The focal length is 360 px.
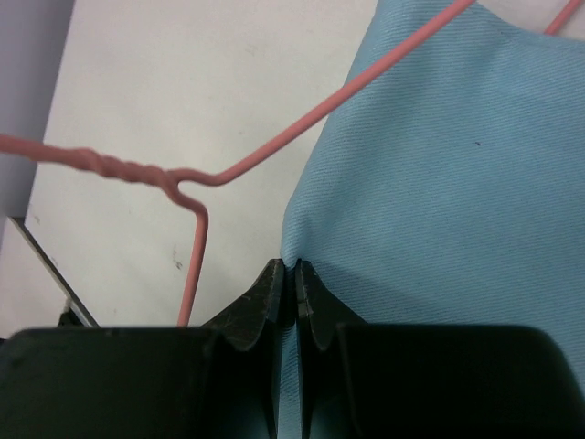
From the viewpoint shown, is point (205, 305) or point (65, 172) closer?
point (205, 305)

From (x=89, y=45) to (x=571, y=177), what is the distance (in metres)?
0.441

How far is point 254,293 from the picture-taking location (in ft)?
0.339

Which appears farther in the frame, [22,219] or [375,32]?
[22,219]

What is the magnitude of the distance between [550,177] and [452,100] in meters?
0.047

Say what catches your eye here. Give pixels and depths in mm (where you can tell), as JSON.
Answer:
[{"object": "trousers", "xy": [438, 182], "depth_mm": 143}, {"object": "hanger", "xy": [273, 151]}]

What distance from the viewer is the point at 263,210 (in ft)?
0.872

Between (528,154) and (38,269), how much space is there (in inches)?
21.16

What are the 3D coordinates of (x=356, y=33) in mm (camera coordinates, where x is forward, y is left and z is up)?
(223, -42, 115)

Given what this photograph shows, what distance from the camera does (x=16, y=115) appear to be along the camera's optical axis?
0.441 meters

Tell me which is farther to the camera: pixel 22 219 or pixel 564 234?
pixel 22 219

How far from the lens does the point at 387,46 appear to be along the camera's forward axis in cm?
13.3

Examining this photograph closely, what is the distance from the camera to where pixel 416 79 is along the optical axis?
136mm

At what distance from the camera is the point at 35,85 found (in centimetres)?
43.8

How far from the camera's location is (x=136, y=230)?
350 millimetres

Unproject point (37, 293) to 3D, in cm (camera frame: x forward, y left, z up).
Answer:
(46.8, 33.2, -9.9)

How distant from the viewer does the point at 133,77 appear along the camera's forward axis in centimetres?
34.4

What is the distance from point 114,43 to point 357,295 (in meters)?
0.358
